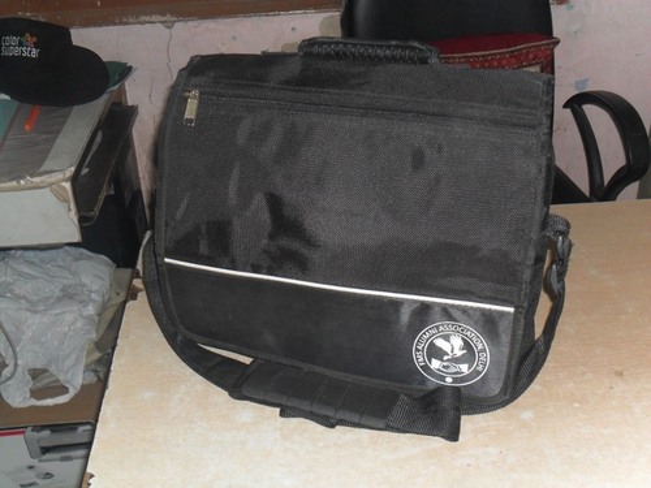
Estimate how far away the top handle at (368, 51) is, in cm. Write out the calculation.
Opposite edges: (298, 46), (439, 54)
Real span ≈ 14.2 cm
Span in the image = sqrt((439 - 298)^2 + (54 - 46)^2) = 141 px
Focal length ≈ 830 px
Depth = focal length * real span / span in the image = 830 * 14.2 / 141 = 83.6 cm
